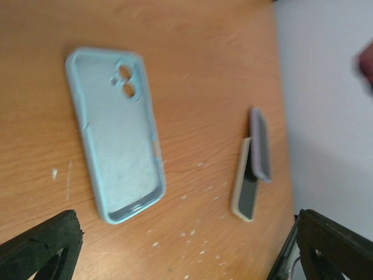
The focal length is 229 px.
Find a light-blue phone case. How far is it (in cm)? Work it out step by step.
Pixel: (114, 134)
Edge pixels: (99, 48), (138, 212)
Apparent span = √((138 − 99)² + (212 − 48)²) = 169 px
Actual span ≈ 15.6 cm
Distance = focal length × actual span ÷ apparent span = 229 × 15.6 ÷ 169 = 21.1 cm
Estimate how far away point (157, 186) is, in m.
0.251
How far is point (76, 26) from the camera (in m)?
0.192
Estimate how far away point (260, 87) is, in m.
0.545
